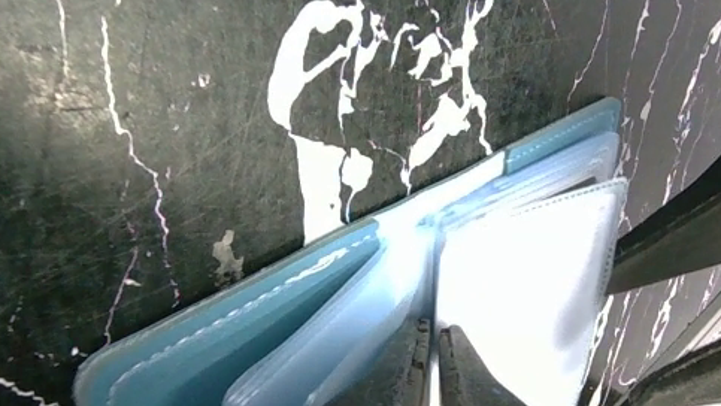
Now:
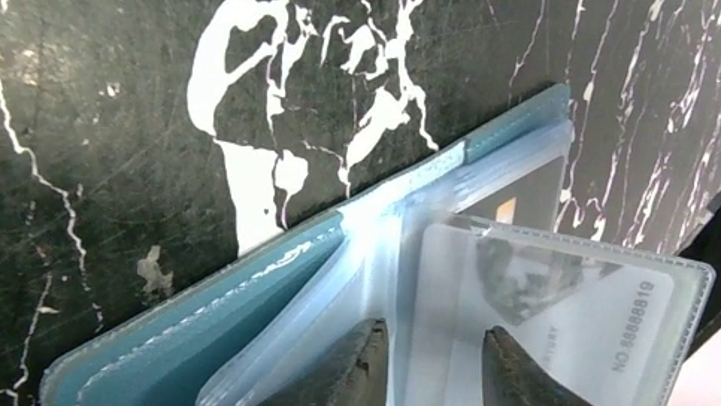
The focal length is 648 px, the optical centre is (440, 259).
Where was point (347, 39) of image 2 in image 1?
[415, 46]
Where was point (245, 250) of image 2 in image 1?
[308, 241]
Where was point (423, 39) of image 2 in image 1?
[486, 50]
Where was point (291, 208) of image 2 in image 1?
[355, 204]
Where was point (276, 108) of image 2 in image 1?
[347, 107]
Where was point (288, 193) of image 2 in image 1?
[353, 189]
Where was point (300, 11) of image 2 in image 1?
[374, 17]
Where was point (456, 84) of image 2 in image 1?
[516, 95]
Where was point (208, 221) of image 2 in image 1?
[278, 211]
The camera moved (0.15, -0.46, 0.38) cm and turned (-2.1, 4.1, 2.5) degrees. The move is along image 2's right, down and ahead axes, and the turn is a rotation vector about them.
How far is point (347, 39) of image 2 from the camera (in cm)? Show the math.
Match in image 1: (415, 46)
Lens distortion: small
Without the rotation = (415, 46) rotated by (2.1, -4.1, -2.5) degrees = (358, 20)
Shift in y = 20 - 39 = -19 px
Pixels from centre = 20 - 259 = -239 px
Depth = (focal length * move down - pixels from centre * move ahead) / shift = (648 * (-0.46) - (-239) * 0.38) / (-19) = (-298.08 - (-90.82)) / (-19) = -207.26 / (-19) = 10.9 cm
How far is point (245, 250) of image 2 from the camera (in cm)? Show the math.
Match in image 1: (308, 241)
Lens distortion: small
Without the rotation = (308, 241) rotated by (2.1, -4.1, -2.5) degrees = (257, 224)
Shift in y = 224 - 250 = -26 px
Pixels from centre = 224 - 259 = -35 px
Depth = (focal length * move down - pixels from centre * move ahead) / shift = (648 * (-0.46) - (-35) * 0.38) / (-26) = (-298.08 - (-13.3)) / (-26) = -284.78 / (-26) = 11.0 cm
